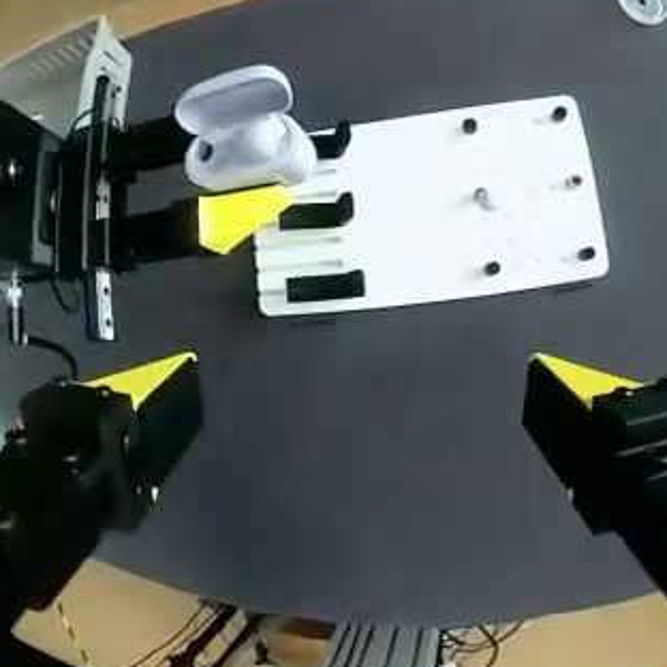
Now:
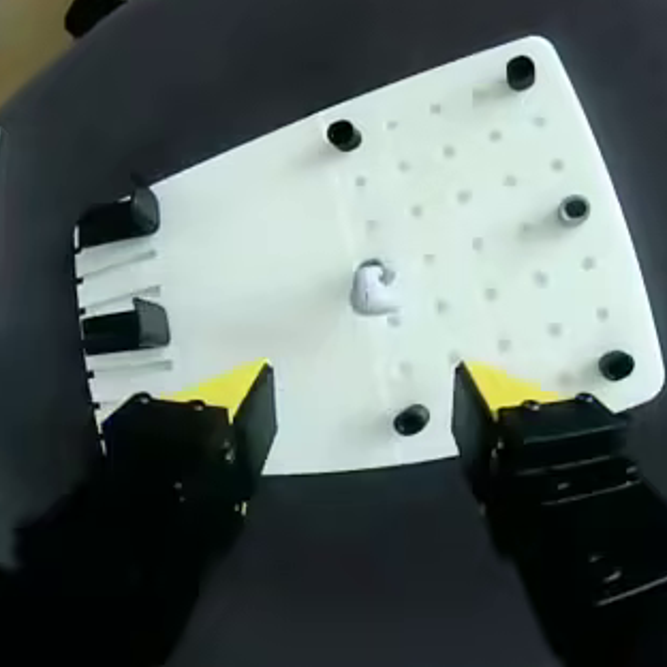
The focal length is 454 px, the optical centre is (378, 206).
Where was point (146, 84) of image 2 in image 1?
[319, 60]
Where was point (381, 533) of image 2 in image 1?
[463, 341]
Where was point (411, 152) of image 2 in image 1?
[502, 141]
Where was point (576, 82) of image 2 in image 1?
[585, 124]
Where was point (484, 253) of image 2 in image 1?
[531, 194]
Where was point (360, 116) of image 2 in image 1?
[478, 118]
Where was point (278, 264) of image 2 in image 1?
[425, 185]
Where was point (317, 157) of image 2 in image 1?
[455, 134]
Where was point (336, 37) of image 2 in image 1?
[462, 68]
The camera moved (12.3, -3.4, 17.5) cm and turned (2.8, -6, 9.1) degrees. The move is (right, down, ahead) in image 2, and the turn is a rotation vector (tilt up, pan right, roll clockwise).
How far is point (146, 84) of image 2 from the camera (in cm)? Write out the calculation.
Match in image 1: (319, 60)
Lens distortion: too large to triangulate
Estimated depth ~ 26.9 cm
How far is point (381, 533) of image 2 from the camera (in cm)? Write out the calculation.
Match in image 1: (463, 341)
Lens distortion: too large to triangulate
Estimated depth ~ 16.4 cm
